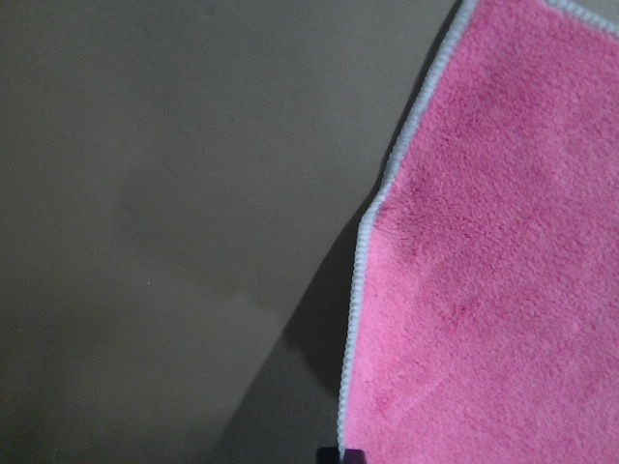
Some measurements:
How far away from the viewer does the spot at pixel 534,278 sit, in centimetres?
About 20.5 centimetres
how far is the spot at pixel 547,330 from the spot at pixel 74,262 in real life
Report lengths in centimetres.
About 22.4 centimetres
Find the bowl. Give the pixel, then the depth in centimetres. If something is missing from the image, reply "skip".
skip
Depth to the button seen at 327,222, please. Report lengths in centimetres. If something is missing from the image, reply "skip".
skip
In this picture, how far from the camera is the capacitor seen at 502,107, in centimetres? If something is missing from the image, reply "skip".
skip
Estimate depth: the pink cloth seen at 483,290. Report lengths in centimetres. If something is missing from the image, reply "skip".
About 20.6 centimetres
